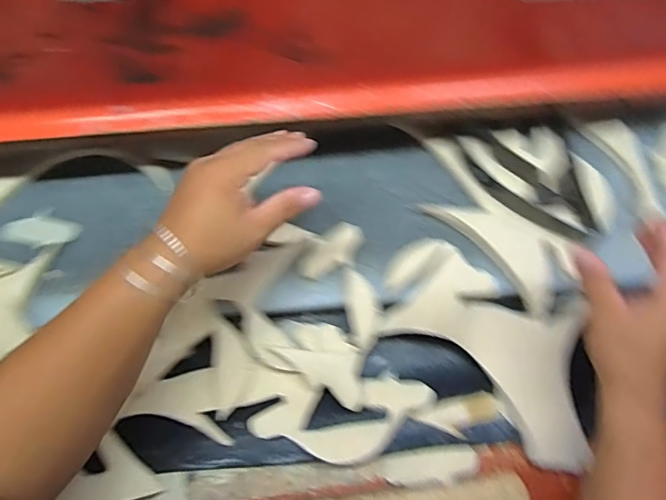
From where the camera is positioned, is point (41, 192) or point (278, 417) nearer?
point (278, 417)

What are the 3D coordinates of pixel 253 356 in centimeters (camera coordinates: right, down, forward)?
(-7.7, 10.3, 48.0)

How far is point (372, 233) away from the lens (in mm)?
547

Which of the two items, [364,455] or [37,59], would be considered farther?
[364,455]

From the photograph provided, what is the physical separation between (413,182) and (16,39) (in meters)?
0.371

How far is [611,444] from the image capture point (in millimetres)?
370

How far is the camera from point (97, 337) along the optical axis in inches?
13.41

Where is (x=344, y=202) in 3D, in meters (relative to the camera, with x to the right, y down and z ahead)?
(0.013, -0.052, 0.545)

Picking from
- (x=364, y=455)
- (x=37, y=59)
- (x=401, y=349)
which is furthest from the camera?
(x=401, y=349)

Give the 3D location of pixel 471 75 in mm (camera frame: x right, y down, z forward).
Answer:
(132, -165, 470)

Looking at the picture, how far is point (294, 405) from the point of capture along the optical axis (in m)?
0.472

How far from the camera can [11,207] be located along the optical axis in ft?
1.706

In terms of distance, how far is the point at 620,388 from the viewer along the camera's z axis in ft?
1.207

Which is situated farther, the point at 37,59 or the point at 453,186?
the point at 453,186

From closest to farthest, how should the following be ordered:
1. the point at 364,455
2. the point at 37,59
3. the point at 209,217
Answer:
1. the point at 209,217
2. the point at 37,59
3. the point at 364,455

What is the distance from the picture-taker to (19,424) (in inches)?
12.65

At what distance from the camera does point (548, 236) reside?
491 mm

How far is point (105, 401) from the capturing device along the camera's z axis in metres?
0.353

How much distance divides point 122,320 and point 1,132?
231mm

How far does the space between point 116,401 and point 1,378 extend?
7.6 centimetres

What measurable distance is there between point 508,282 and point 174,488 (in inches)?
14.69

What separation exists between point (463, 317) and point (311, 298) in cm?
15.1

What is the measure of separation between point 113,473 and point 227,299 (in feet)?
0.602
